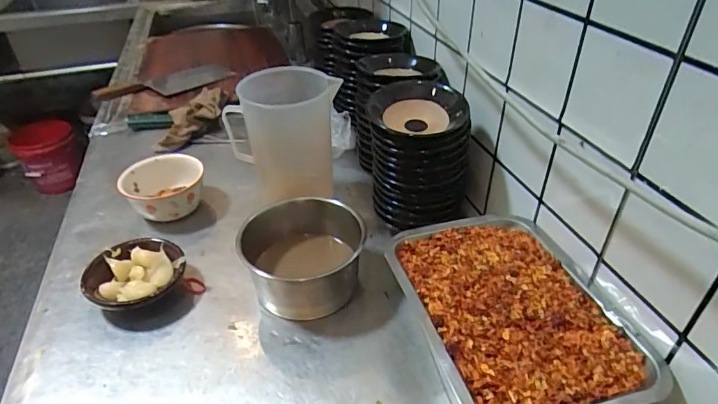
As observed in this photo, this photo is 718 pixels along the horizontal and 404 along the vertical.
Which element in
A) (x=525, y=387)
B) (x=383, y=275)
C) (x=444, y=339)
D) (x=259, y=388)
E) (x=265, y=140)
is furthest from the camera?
(x=265, y=140)

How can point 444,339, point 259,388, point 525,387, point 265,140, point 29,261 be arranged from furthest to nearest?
point 29,261
point 265,140
point 259,388
point 444,339
point 525,387

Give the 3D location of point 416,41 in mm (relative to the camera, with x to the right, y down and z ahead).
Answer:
(97, -268, 776)

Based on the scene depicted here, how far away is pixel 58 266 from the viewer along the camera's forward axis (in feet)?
2.13

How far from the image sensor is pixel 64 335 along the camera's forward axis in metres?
0.55

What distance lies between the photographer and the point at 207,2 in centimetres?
160.4

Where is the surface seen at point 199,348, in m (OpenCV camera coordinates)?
(-0.186, 0.171, 0.540)

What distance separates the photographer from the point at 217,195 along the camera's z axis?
2.581 ft

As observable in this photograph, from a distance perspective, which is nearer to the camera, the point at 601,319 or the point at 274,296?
the point at 601,319

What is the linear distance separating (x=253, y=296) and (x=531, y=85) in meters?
0.50

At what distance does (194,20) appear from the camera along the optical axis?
1.70 meters

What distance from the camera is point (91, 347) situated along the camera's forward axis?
0.53 metres

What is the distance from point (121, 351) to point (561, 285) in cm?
48.8

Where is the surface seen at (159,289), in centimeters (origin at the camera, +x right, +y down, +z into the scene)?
(-24.9, 10.9, 57.6)

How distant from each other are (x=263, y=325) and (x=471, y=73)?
42.4cm

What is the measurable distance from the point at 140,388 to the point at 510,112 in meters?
0.53

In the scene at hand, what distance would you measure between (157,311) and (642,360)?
537mm

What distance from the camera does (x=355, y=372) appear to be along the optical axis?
505 millimetres

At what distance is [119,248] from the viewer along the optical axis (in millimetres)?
616

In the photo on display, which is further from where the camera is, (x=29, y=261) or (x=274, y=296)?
(x=29, y=261)

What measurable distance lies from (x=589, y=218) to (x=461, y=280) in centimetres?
24.2

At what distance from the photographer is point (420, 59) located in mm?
737

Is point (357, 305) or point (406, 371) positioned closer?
point (406, 371)
